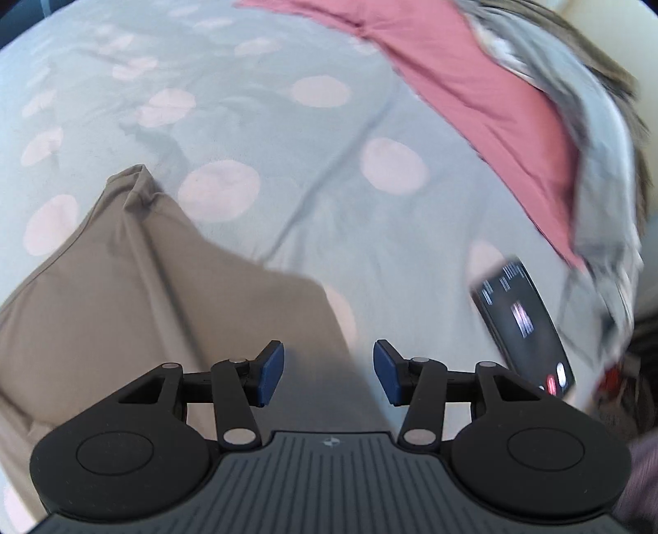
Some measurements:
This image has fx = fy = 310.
Which one is deeper in the image, the point at (566, 360) or the point at (148, 77)? Tell me briefly.
It's the point at (148, 77).
How far into the scene is the point at (214, 42), counting from the camera? Roughly is fine. Tell me briefly.
That's 32 cm.
Camera distance of the point at (494, 203)? Roughly is fine. Tell me briefly.
Around 28 cm.
Compared to the point at (252, 518), how much farther from the lens is the point at (492, 128)? Roughly is fine. Tell me briefly.
Approximately 28 cm.
Range to the point at (406, 219)? Roughly is fine. Tell me briefly.
Maybe 25 cm.
What is the distance between the point at (406, 219) and the point at (252, 518), measured point to point? Roughly is fine. Tell me briefly.
~24 cm
Checking: how far is the point at (214, 42) from the point at (494, 203)? Roughly is fine. Tell me briefly.
They're about 43 cm apart.
